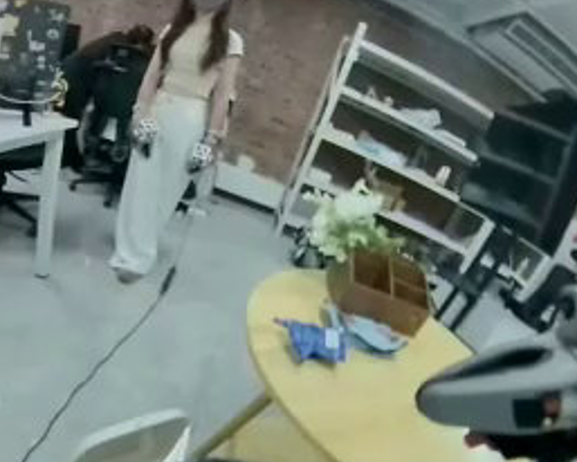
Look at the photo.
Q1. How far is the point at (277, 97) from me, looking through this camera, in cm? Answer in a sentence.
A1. Looking through the camera, the point at (277, 97) is about 355.5 cm away.

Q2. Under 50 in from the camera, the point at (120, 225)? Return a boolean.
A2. false

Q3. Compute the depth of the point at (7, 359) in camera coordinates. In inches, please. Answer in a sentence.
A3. Along the camera's viewing axis, the point at (7, 359) is 34.1 in out.

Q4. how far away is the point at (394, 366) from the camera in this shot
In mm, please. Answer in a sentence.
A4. The point at (394, 366) appears at a camera distance of 572 mm.

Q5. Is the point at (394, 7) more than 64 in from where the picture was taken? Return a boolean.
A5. true

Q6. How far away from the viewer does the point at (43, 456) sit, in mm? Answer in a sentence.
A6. The distance between the lens and the point at (43, 456) is 656 mm.

